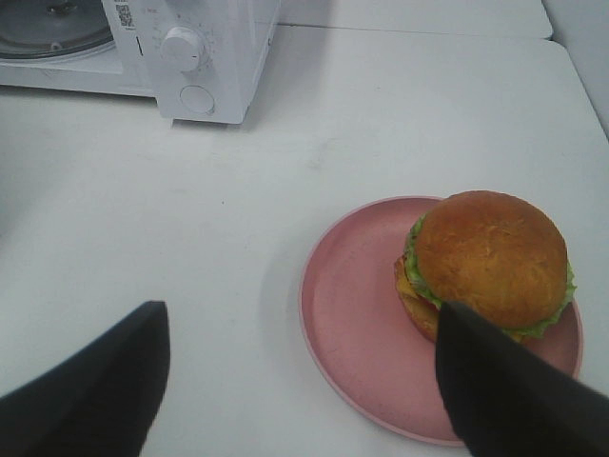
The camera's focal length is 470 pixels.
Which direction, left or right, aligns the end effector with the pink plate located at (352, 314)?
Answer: right
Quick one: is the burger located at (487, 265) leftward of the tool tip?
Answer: no
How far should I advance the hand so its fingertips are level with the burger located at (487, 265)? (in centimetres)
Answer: approx. 17.1 centimetres
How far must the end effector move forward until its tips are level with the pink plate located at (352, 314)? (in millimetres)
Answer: approx. 227 millimetres
